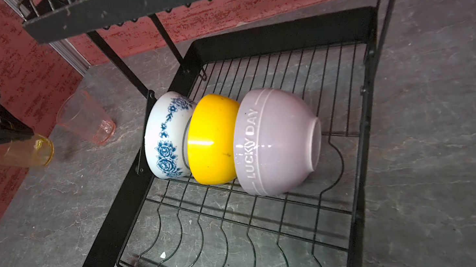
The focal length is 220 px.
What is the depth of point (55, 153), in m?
0.579
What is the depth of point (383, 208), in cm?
23.7
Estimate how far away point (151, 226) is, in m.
0.353
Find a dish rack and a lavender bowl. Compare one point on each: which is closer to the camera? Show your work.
Dish rack: at (213, 261), depth ≈ 28.6 cm
Lavender bowl: at (278, 127), depth ≈ 20.0 cm
Compare the depths: 20.0 < 28.6
Answer: lavender bowl
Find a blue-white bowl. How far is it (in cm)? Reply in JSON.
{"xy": [172, 111], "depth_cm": 27.1}
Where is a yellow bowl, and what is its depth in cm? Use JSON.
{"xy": [213, 120], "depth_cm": 24.0}
